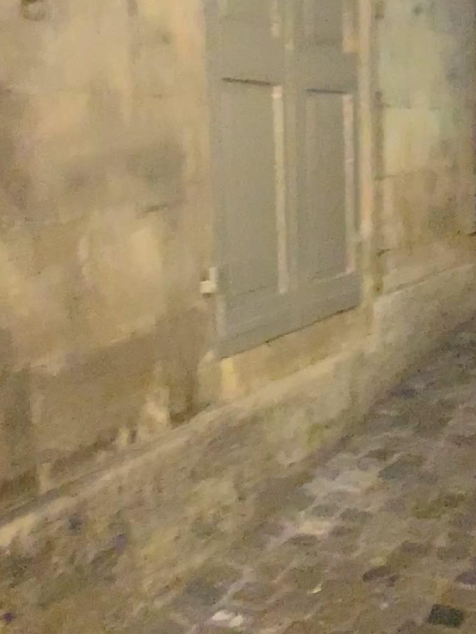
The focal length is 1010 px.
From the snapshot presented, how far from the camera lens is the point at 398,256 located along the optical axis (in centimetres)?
424

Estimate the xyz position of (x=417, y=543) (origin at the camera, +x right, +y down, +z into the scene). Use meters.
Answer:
(0.52, 0.65, 2.89)

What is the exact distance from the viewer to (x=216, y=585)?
2.70m

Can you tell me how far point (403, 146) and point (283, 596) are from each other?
7.26 ft

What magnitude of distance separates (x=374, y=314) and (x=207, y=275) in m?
1.33

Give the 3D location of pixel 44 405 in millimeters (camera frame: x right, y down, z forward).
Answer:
(-418, 190, 2194)

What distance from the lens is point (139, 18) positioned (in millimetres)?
2446

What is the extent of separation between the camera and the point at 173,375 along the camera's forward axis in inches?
105

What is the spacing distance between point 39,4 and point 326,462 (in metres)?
1.92

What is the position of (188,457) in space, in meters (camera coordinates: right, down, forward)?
(-0.13, 0.38, 2.73)

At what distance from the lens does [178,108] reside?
2.62 m

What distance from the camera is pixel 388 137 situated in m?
4.06

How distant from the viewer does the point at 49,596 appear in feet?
7.24

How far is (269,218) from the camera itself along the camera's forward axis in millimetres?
3132

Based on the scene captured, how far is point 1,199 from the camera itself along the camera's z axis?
2044 mm
